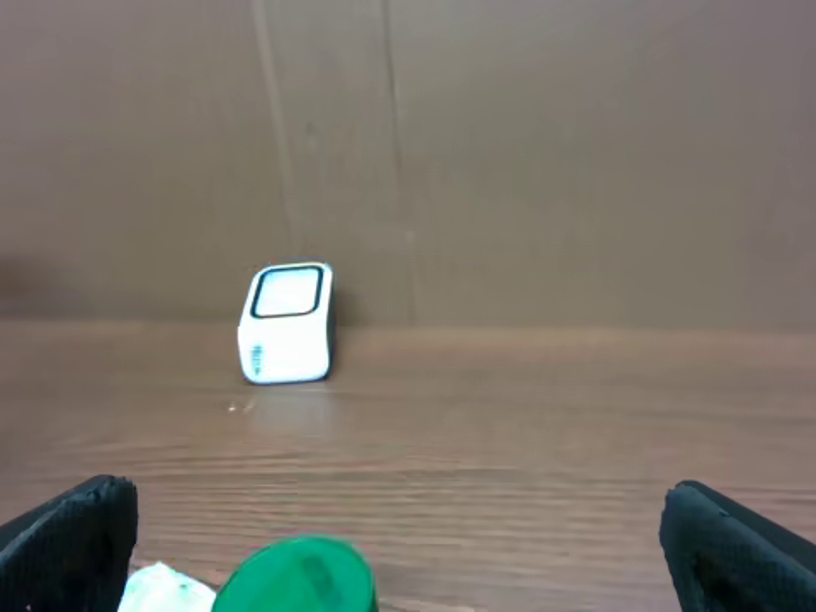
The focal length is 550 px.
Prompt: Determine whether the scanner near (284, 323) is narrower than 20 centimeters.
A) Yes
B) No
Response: A)

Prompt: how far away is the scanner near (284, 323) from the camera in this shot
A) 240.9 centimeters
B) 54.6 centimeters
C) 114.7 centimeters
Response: B)

